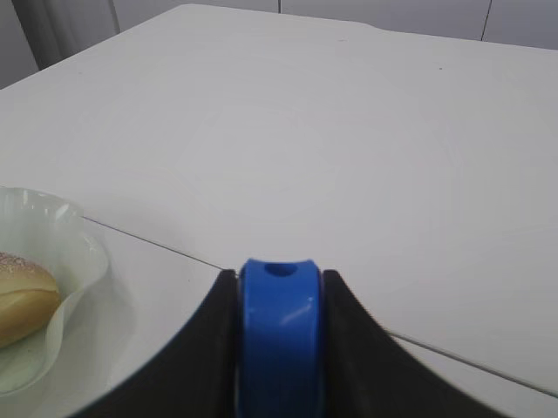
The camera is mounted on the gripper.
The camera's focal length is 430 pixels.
Input: Pick the farther one: the spot at pixel <279, 344> or pixel <520, 103>.
Output: Pixel <520, 103> is further.
Input: Which of pixel <22, 199> or pixel <339, 365> is the shorter distance from the camera?
Output: Pixel <339, 365>, by the look of it.
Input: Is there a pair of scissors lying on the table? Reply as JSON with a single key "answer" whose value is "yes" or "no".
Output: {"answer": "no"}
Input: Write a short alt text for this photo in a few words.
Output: Blue object between dark gripper fingers, white table
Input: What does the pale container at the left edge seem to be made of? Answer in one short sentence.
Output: It seems to be made of smooth plastic or glazed ceramic.
